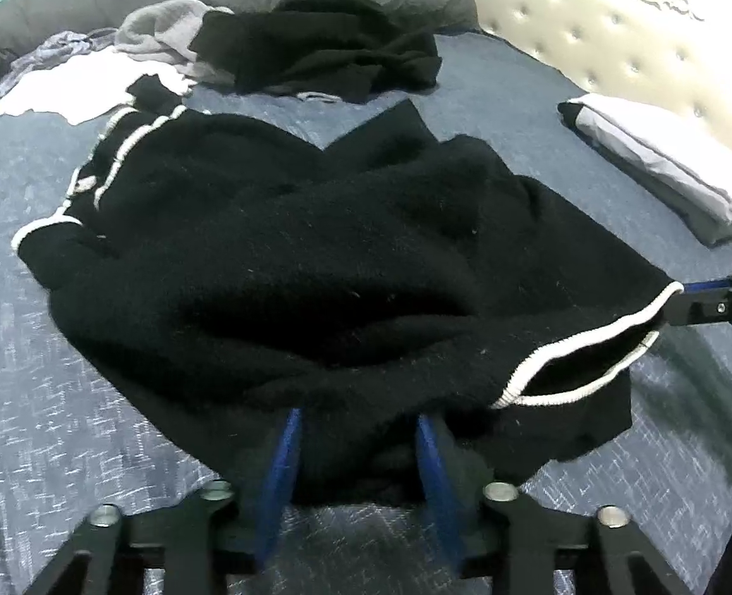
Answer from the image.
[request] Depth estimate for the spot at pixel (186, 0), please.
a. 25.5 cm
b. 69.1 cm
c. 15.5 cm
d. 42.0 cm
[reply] d
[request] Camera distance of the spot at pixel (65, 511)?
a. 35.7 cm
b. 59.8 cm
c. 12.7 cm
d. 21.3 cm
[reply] c
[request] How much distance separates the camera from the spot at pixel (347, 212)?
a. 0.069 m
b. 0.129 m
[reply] b
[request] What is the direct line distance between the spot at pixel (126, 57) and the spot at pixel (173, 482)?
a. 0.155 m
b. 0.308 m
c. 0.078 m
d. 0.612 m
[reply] d
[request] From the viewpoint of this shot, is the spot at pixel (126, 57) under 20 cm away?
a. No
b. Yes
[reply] a
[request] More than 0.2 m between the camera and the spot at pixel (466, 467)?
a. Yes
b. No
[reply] b
